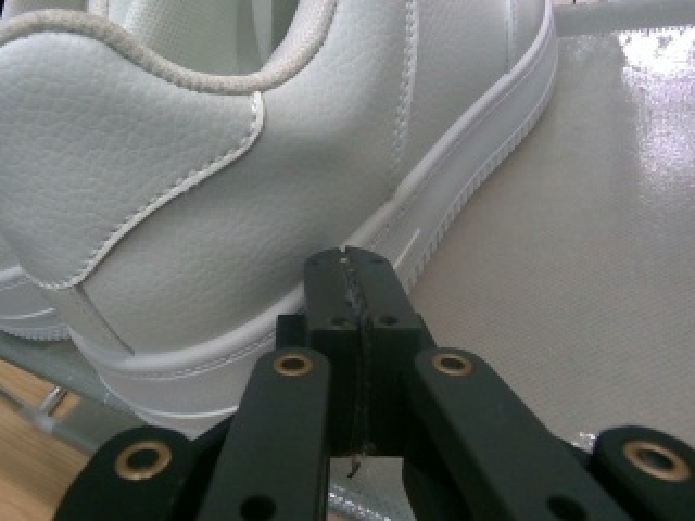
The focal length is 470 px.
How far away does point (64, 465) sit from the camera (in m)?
0.341

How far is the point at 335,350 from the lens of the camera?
78mm

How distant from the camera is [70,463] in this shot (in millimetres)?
341

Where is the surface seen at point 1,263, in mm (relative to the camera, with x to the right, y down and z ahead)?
(-108, 1, 137)

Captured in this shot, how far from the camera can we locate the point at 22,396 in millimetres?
392

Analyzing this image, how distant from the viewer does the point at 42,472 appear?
341 millimetres

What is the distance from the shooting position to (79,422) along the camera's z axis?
14.10 inches

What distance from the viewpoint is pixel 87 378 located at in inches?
5.78

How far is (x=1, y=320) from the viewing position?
154mm

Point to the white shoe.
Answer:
(170, 196)

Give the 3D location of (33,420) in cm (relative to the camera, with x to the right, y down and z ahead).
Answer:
(-25.7, 13.1, 36.3)
